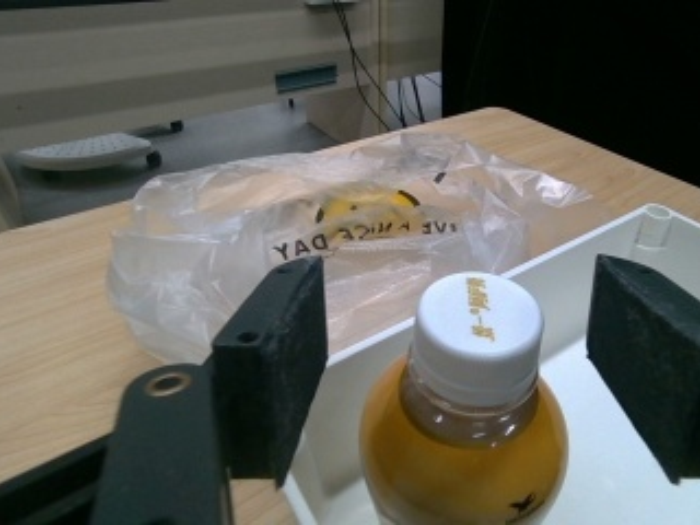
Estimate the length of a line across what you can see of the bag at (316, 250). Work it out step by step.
True size ≈ 30.8 cm
Edge pixels: (107, 286), (592, 203)
Size in pixels = √((592 - 107)² + (286 - 203)²) = 492 px
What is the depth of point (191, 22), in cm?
125.7
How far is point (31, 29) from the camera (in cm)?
108.2
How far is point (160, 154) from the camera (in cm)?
187.6
